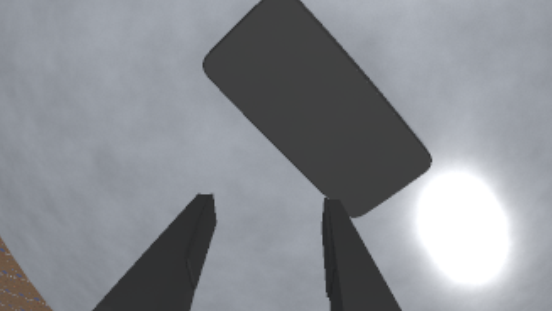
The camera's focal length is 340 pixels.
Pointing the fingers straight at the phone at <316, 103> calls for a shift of 0.023 m right and 0.011 m up.
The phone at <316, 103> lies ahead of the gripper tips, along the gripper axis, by 0.095 m.
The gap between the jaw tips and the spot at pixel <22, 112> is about 0.284 m.
